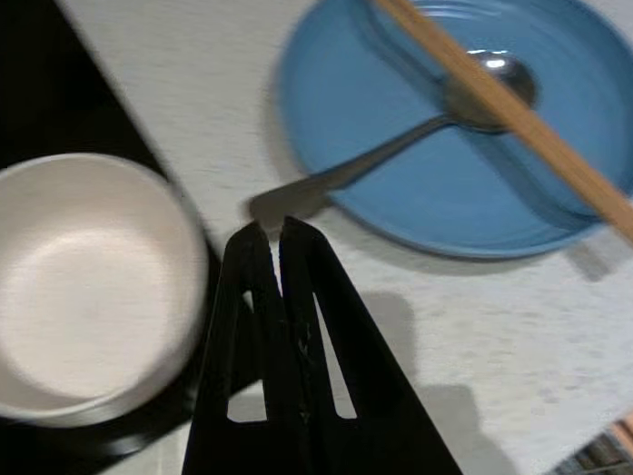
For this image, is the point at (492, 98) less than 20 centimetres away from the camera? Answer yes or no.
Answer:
No
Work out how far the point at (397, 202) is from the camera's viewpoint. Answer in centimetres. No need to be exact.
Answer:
31 centimetres
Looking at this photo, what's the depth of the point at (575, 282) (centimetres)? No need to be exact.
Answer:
30 centimetres
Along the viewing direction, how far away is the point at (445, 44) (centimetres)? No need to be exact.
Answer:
32 centimetres
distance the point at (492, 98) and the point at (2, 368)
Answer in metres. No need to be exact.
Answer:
0.26 metres
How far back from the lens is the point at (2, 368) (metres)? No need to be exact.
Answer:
0.24 metres
